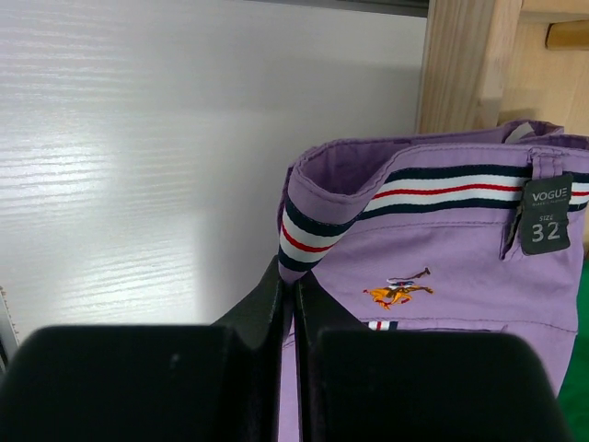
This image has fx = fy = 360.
Give me the depth of the point at <340, 76>. Measure in millimetres. 215 millimeters.
From where the camera stands, is the point at <329, 133> or the point at <99, 63> closer? The point at <99, 63>.
Can you estimate how far the point at <194, 304> is from the point at <329, 133>, in millimetres? 143 millimeters.
Which is at less depth: the point at <194, 304> or the point at <178, 86>? The point at <178, 86>.
Quick check: how far is the point at <178, 86> from the point at <280, 17>, in millimetres? 66 millimeters.
Please tell me the depth of the point at <280, 17> as seen from the camera. Measure in millimetres. 193 millimeters.
I want to know how far the point at <271, 322> is from the camera. Measure in millimetres. 84 millimeters.
The point at <99, 63> from the point at <271, 322>, distance, in millimetres? 163 millimeters.
